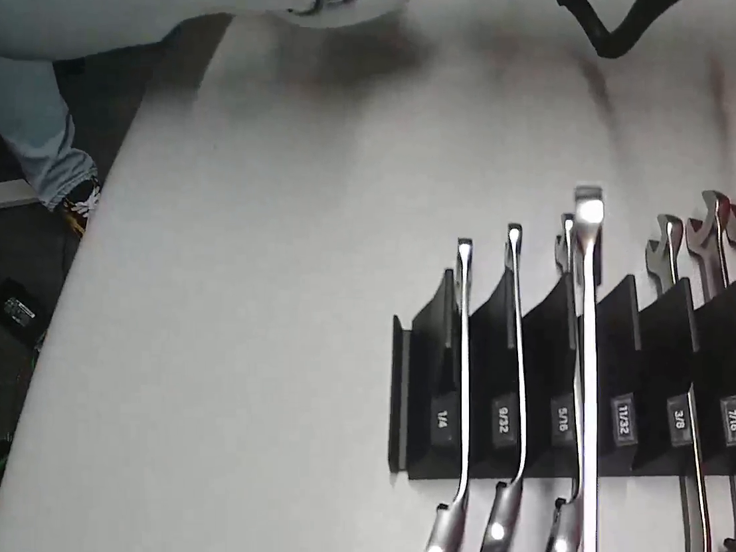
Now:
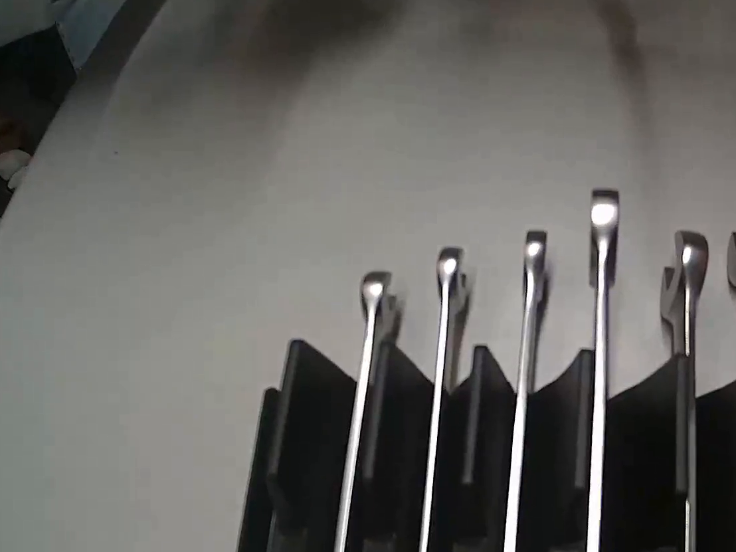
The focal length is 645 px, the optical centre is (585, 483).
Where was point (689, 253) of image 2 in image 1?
[670, 227]
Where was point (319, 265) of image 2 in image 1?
[400, 231]
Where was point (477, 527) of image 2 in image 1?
[565, 387]
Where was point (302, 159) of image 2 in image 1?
[376, 162]
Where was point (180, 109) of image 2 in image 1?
[262, 119]
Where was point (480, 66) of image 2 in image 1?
[499, 101]
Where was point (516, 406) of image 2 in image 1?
[574, 319]
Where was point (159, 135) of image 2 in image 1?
[248, 138]
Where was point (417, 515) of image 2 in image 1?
[522, 384]
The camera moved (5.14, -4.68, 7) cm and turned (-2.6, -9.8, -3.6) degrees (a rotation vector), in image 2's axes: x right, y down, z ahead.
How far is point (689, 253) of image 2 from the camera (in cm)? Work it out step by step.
Same point in image 1: (670, 227)
Lens distortion: small
Corrected for the turn = (670, 227) rotated by (2.6, 9.8, 3.6) degrees = (807, 191)
Shift in x = 807 - 689 = 118 px
Pixels from centre = 807 - 585 = 222 px
Depth = (focal length × move right - pixels from centre × move ahead) / shift = (645 × 5.14 - 222 × 7) / 118 = (3315.3 - 1554) / 118 = 1761.3 / 118 = 14.9 cm
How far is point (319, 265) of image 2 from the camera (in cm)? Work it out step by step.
Same point in image 1: (400, 231)
Lens distortion: too large to triangulate
Depth ≈ 17.1 cm
